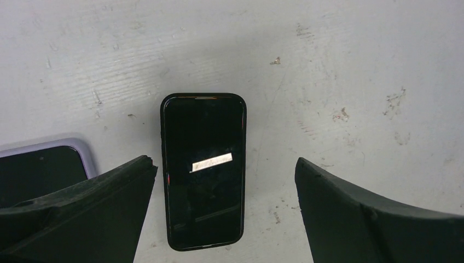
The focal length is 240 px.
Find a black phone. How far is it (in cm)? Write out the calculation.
Position in the image: (203, 170)
Edges: (163, 172), (244, 172)
Size in pixels = 244 − 163 = 81 px
True size ≈ 7.6 cm
Depth = focal length × true size / size in pixels = 240 × 7.6 / 81 = 22.5 cm
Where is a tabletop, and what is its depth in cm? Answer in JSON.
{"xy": [328, 66], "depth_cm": 23.8}
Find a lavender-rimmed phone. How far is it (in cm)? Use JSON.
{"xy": [44, 170], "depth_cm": 18.7}
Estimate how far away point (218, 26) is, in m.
0.206
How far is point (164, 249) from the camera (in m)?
0.238
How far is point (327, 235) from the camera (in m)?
0.096
